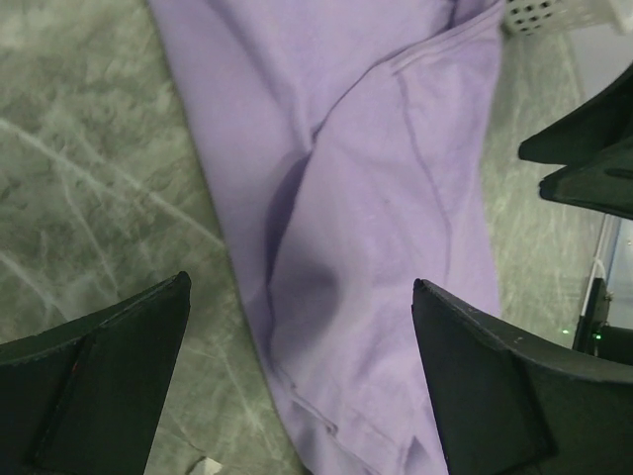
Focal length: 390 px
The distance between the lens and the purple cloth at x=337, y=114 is 20.6 centimetres.
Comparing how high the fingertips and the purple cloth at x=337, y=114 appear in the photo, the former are lower.
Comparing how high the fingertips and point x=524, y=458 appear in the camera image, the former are higher.
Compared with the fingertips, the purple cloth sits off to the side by 1.7 centimetres right.
